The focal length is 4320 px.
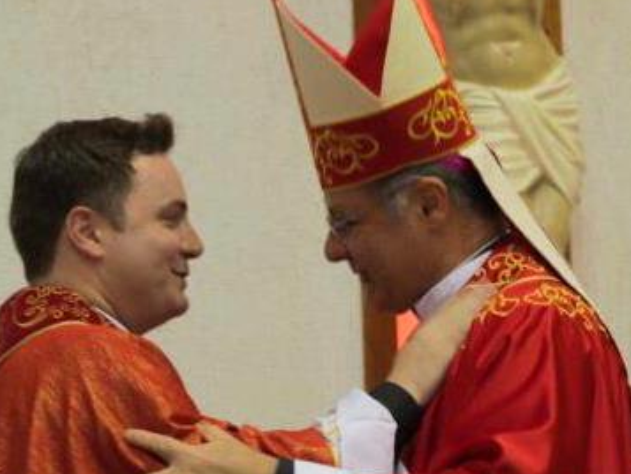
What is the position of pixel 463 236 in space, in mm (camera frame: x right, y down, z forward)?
(231, -1, 6726)

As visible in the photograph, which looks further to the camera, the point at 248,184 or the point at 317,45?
the point at 248,184

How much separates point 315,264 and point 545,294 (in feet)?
13.7

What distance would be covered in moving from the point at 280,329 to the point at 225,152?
46 centimetres

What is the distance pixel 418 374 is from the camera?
21.3ft

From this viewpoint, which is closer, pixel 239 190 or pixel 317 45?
pixel 317 45

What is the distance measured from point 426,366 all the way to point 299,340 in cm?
418

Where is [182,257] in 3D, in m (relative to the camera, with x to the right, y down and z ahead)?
(-0.20, 0.03, 6.55)

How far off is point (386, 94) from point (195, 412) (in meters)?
0.80

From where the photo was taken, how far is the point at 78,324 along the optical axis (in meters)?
6.28

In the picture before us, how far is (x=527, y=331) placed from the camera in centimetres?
646

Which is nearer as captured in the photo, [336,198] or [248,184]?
[336,198]

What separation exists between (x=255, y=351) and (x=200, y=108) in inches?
23.9

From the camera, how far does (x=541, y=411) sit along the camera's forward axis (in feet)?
20.9

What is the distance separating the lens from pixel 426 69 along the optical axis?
22.5ft

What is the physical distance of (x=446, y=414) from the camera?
21.2ft

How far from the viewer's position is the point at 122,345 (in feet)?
20.4

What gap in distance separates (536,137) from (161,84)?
92 cm

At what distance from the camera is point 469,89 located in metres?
10.4

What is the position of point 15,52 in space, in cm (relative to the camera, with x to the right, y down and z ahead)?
(-71, -44, 1017)

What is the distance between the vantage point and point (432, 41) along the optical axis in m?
6.94
